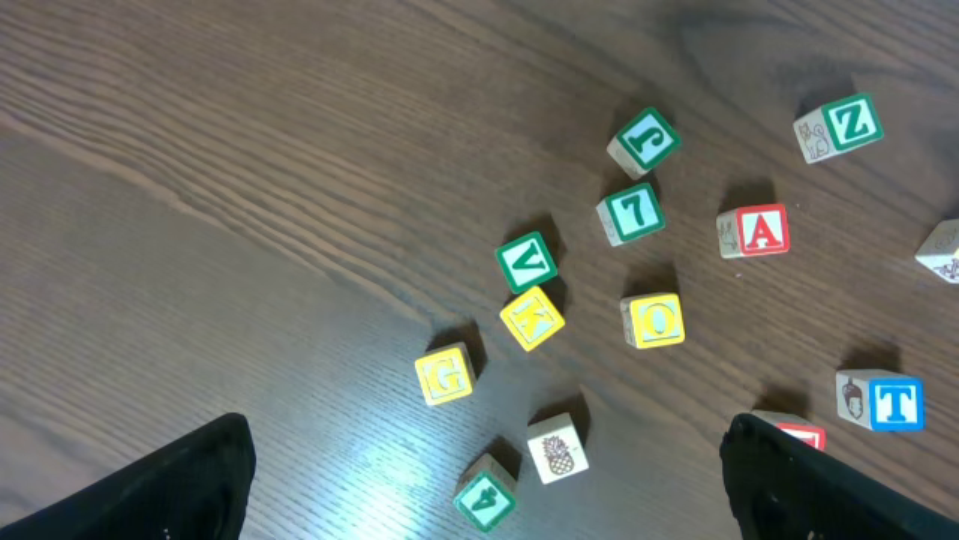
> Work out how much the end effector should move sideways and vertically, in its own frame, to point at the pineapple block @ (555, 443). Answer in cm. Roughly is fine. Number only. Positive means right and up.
+4, -15
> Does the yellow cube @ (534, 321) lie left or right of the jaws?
right
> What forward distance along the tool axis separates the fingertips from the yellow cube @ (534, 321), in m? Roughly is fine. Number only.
0.18
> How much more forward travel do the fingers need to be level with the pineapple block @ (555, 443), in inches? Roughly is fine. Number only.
6
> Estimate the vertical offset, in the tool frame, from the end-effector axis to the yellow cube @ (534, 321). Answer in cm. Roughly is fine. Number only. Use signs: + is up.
-9
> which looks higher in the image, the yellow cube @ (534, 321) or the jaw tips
the yellow cube @ (534, 321)
